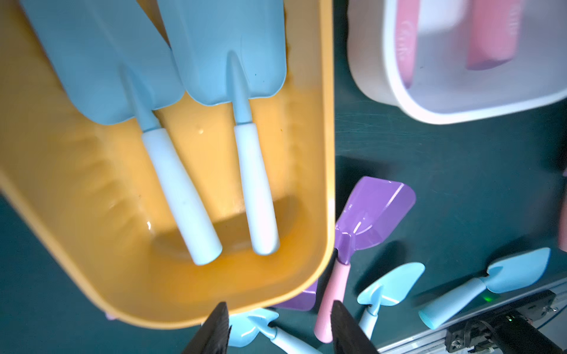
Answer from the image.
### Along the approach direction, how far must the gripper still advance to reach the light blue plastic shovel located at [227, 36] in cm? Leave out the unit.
10

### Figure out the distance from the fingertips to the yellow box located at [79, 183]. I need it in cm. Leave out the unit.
14

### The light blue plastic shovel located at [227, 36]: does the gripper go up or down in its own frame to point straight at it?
up

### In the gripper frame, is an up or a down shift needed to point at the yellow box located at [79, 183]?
up

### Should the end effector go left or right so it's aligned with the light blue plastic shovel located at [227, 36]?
left

